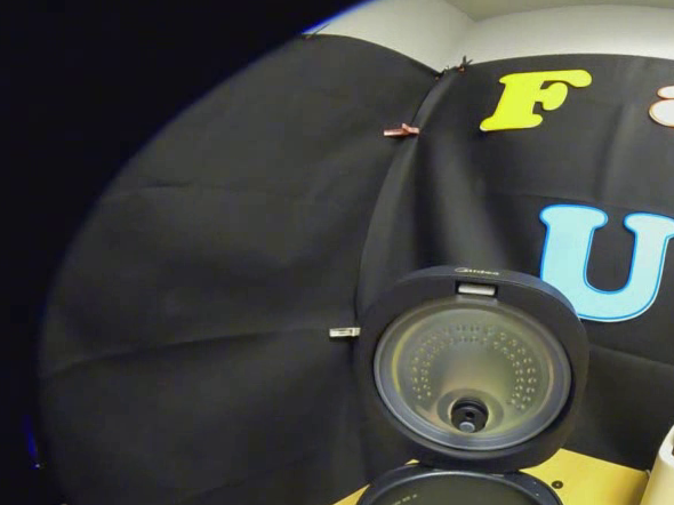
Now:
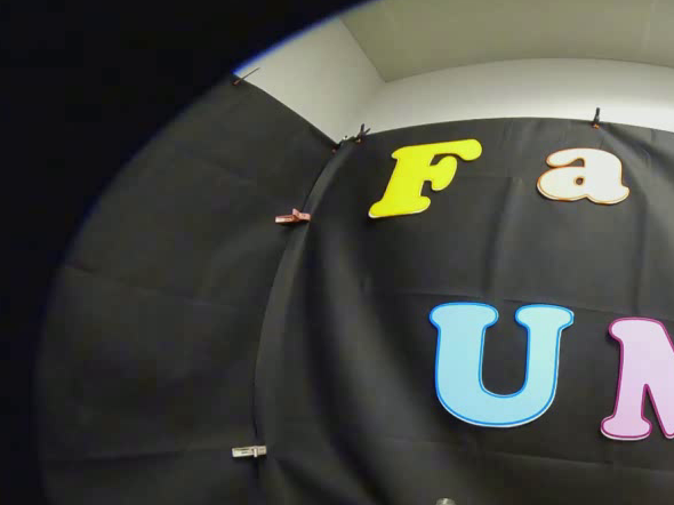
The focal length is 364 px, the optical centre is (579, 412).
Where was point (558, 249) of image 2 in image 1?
[672, 166]
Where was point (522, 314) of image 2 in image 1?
[631, 220]
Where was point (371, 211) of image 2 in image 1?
[483, 125]
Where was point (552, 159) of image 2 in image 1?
[663, 92]
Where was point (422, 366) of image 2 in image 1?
[528, 259]
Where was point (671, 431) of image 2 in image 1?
out of view
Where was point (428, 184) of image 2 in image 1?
[540, 104]
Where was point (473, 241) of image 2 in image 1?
[585, 153]
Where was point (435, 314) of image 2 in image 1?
[546, 213]
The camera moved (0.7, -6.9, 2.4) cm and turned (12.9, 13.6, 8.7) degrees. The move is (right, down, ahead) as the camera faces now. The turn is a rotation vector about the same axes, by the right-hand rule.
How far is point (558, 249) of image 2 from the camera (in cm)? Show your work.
In image 1: (672, 166)
Lens distortion: too large to triangulate
Depth by eye ≈ 78.6 cm
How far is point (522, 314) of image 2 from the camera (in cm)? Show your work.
In image 1: (631, 220)
Lens distortion: too large to triangulate
Depth by eye ≈ 79.7 cm
